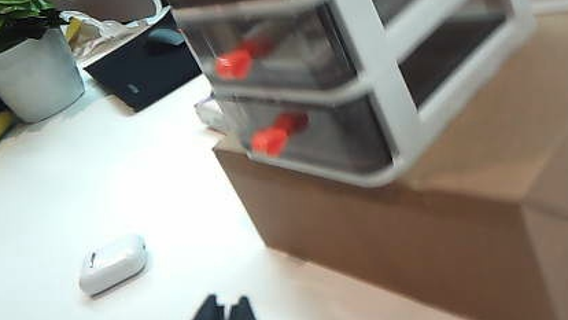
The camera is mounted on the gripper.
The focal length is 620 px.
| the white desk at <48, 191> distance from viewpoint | 0.764 meters |
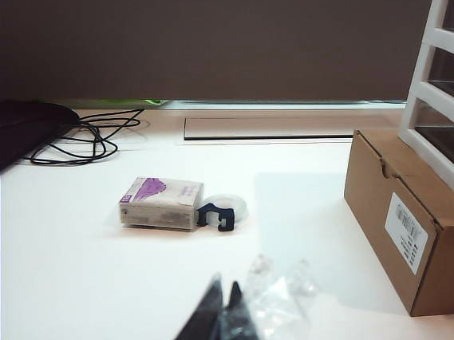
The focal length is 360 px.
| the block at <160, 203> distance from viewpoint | 0.376 meters |
